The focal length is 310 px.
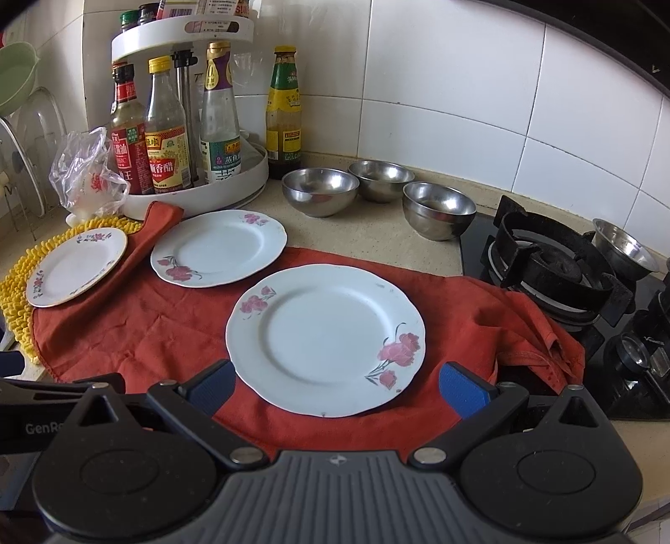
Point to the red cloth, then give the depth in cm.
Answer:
(147,331), 27.0 cm

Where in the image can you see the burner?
(557, 268)

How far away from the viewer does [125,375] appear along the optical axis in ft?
0.730

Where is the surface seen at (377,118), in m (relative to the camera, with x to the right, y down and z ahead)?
(0.078, -0.334, 0.539)

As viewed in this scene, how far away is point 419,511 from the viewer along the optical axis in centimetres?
4.1

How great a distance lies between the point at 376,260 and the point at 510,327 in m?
0.186

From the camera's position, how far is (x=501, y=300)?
31.7 cm

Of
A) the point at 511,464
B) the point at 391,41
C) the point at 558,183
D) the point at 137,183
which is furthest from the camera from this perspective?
the point at 558,183

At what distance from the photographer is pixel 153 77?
296mm

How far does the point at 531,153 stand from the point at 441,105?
0.203 metres

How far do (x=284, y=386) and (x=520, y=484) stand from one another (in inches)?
8.08

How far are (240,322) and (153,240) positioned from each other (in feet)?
0.631

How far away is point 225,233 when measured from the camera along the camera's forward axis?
0.407 meters

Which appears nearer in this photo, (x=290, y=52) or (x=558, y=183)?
(x=290, y=52)

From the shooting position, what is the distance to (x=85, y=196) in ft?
1.146

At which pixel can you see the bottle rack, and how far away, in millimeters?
[201,197], 417 millimeters

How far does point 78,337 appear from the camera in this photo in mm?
247

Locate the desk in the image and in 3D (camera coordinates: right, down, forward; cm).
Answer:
(360, 234), at (3.3, -7.8, 43.9)

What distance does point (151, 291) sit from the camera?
31.4 centimetres

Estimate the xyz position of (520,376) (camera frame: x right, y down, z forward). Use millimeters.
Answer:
(175, 83, 252)

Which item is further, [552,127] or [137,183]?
[552,127]
